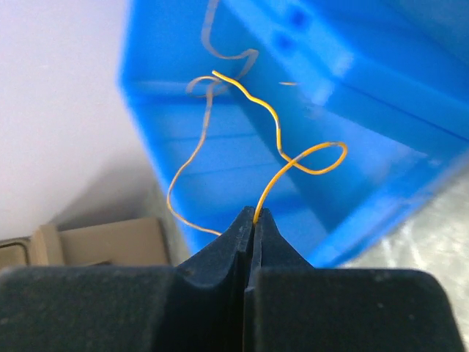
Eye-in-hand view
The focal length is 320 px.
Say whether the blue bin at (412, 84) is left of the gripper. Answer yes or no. No
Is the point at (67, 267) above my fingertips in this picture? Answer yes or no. No
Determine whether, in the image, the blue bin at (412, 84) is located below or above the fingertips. Above
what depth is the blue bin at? ~10.9 cm
